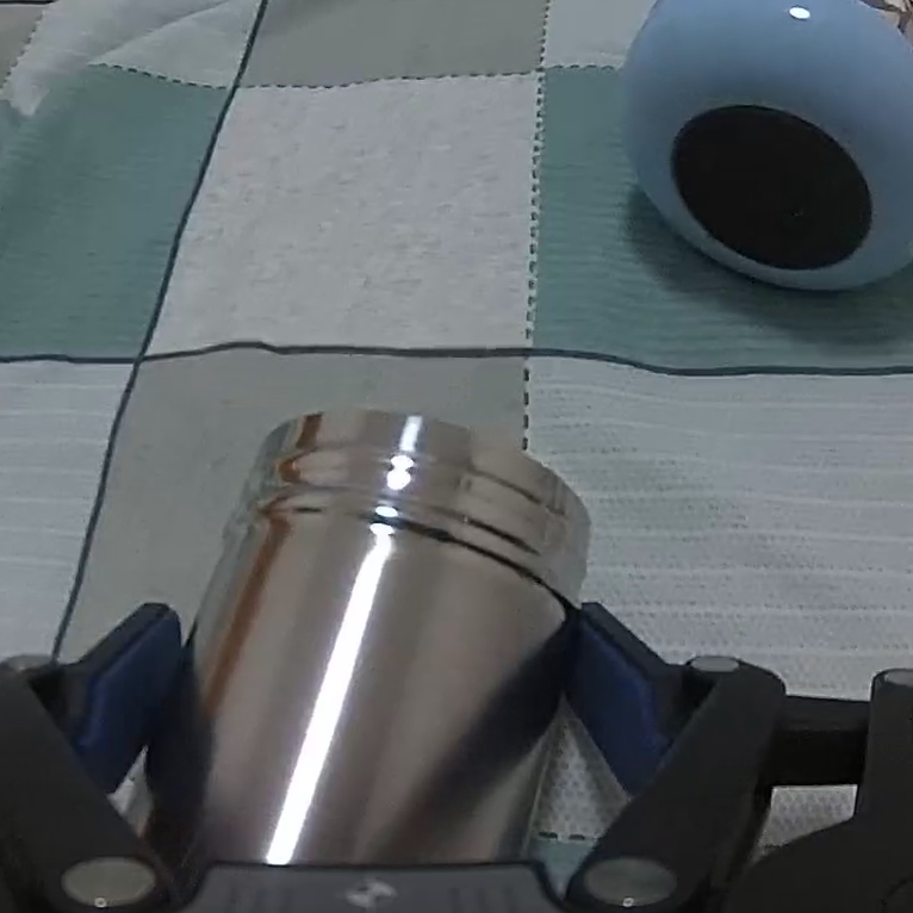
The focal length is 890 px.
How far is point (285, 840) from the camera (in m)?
0.101
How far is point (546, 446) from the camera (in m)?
0.190
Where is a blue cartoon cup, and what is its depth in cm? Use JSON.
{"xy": [802, 66], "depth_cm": 14.8}
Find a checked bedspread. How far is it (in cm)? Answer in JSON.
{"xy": [325, 173], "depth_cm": 24.9}
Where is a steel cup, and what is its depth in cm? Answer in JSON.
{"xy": [373, 662], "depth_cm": 11.1}
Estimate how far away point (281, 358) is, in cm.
21.7
